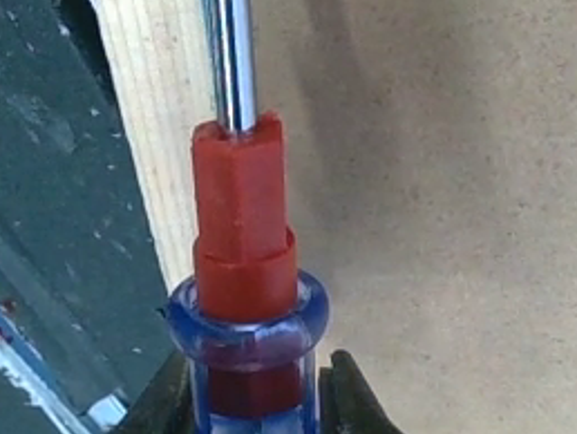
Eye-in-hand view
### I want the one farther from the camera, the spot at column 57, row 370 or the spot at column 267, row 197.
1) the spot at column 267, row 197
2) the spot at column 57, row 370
2

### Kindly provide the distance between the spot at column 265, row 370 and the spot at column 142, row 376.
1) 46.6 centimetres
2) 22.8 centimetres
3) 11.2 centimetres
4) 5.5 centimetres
3

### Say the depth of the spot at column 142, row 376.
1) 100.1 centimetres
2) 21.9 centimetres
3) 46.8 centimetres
2

